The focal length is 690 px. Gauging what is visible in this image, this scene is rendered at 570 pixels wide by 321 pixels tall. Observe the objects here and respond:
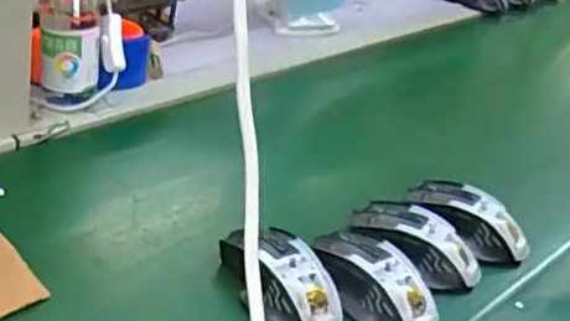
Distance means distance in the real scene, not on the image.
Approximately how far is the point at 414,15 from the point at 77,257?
0.933 meters

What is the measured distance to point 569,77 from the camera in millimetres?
2616

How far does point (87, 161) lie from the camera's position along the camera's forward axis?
2.239ft

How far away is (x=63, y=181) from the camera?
64.4cm

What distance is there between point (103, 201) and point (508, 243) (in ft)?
1.252

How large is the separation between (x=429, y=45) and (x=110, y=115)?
2.667 feet

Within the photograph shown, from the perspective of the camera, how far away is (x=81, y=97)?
2.460 ft

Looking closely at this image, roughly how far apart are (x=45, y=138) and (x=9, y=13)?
14.8 cm

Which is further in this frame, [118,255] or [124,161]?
[124,161]

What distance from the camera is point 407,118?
138.9 centimetres

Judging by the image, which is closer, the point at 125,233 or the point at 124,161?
the point at 125,233

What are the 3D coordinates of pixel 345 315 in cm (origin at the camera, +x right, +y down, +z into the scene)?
(4.5, 12.3, 56.4)

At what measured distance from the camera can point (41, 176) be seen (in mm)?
644

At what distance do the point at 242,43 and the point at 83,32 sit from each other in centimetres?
39.1

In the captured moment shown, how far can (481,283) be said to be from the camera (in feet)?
2.203

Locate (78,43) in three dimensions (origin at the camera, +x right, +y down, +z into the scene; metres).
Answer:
(-0.218, -0.124, 0.709)

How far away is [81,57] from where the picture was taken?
718 millimetres

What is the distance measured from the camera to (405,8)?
1373mm

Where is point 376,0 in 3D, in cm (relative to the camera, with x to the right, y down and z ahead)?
(16.2, -30.1, 137.7)

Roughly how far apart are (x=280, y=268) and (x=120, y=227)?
0.154 m

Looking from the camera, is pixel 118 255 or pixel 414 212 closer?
pixel 118 255
